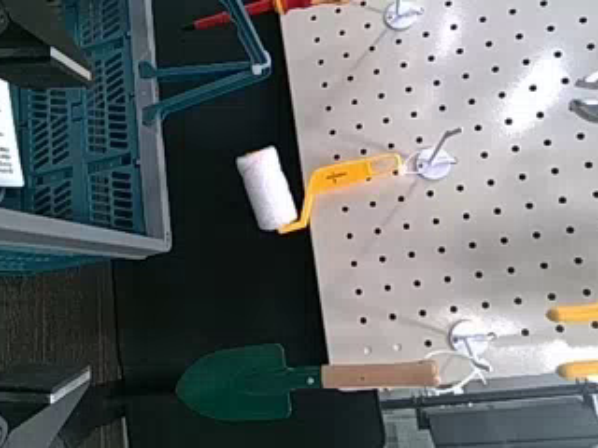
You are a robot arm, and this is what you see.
* **the point at (x=146, y=284) z-depth:** 47.7 cm
* **crate position in the image:** (x=64, y=131)
